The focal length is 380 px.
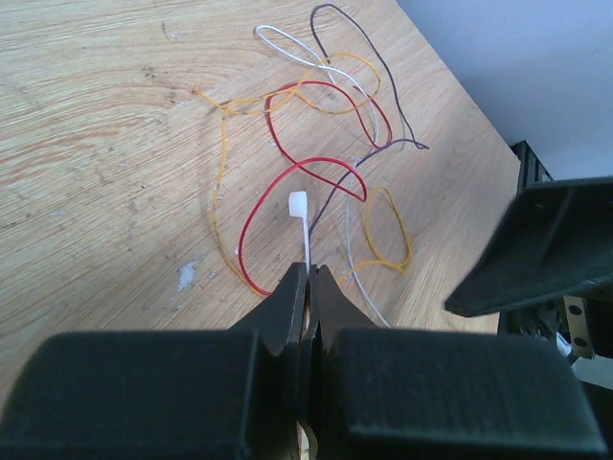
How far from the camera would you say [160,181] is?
0.208 m

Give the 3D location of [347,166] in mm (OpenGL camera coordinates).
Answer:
(34, 54, -312)

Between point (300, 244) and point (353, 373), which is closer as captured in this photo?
point (353, 373)

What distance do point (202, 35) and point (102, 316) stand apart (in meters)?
0.211

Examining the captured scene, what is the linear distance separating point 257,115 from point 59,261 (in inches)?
6.50

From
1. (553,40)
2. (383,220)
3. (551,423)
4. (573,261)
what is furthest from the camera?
(553,40)

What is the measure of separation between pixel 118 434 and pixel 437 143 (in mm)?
457

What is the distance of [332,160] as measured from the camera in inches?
11.93

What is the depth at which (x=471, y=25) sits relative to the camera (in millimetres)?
573

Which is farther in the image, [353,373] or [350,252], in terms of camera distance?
[350,252]

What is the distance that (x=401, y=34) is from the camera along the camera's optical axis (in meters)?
0.504

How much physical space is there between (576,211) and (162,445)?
185 mm

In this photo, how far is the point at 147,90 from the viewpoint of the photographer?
225mm

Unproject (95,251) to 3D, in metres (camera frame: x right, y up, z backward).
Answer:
(-0.099, -0.010, -0.174)

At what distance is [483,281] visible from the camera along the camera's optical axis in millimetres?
148

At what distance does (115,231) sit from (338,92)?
0.815 feet

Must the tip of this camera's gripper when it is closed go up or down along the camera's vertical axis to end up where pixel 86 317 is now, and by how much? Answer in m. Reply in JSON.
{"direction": "down", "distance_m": 0.020}

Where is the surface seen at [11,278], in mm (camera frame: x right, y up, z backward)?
(-120, -19, -151)

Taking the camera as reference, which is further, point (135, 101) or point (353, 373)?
point (135, 101)

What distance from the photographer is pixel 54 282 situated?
0.523 feet

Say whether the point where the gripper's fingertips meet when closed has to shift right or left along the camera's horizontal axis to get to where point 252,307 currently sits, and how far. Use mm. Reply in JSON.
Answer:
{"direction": "left", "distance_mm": 24}

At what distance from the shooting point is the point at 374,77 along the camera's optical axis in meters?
0.408

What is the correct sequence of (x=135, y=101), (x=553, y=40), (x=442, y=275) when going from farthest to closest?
(x=553, y=40), (x=442, y=275), (x=135, y=101)

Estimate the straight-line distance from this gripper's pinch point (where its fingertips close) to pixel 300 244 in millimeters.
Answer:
102

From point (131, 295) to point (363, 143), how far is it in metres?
0.243

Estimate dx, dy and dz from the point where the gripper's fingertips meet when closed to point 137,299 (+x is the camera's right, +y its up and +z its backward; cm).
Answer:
(-7.4, -1.4, -2.7)

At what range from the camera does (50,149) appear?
0.179 m
